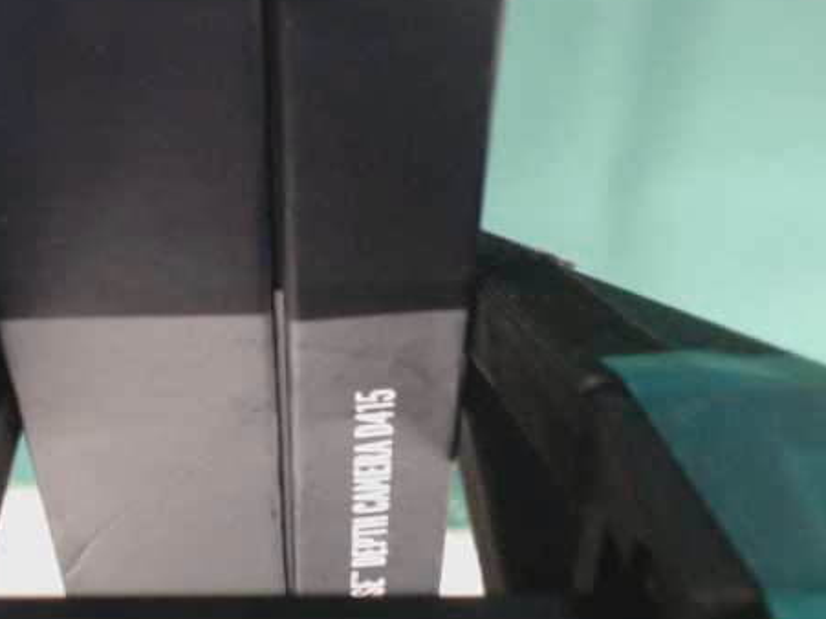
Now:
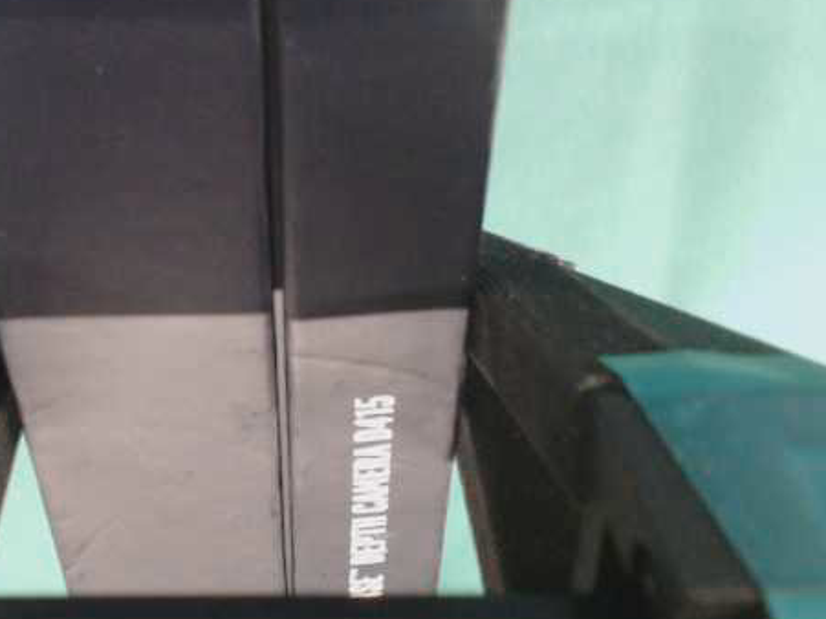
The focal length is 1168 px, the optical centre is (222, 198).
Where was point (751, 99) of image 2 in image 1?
[692, 17]
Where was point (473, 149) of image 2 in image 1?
moved
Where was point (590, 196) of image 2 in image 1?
[557, 80]
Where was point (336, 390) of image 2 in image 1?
moved
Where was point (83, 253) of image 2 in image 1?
moved
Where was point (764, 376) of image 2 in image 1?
on the gripper
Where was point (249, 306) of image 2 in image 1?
moved
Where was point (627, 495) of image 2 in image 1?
on the gripper
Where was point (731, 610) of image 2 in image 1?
on the gripper
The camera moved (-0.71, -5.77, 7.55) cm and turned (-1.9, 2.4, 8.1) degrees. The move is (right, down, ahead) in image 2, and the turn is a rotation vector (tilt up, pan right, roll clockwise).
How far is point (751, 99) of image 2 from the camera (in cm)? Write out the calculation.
In image 1: (692, 17)
Lens distortion: small
Corrected for the turn = (692, 17) rotated by (1.9, -2.4, -8.1) degrees = (607, -80)
Disparity in y = -80 - 99 = -179 px
Pixels from centre = -80 - 198 = -278 px
Depth = (focal length × move down - pixels from centre × move ahead) / disparity = (1168 × (-5.77) - (-278) × 7.55) / (-179) = (-6739.36 - (-2098.9)) / (-179) = -4640.46 / (-179) = 25.9 cm
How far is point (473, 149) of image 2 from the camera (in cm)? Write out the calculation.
In image 1: it moved, so can't triangulate
Estimated depth ≈ 11.0 cm
